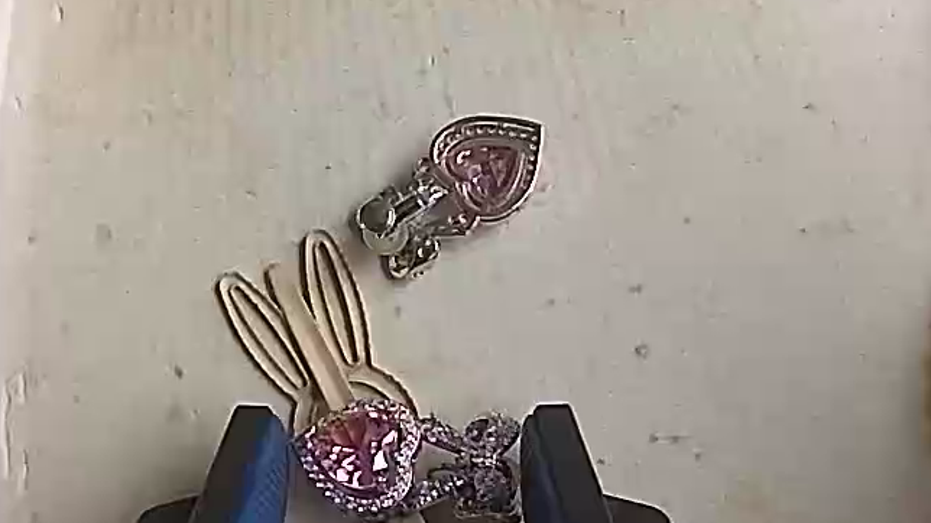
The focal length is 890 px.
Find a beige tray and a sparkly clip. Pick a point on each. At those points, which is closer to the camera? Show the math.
Beige tray: at (181, 20), depth ≈ 16.7 cm
Sparkly clip: at (479, 171), depth ≈ 14.3 cm
Compare the depths: 14.3 < 16.7
Closer to the camera: sparkly clip
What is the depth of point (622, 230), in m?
0.146
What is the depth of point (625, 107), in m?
0.154
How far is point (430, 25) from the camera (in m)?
0.163
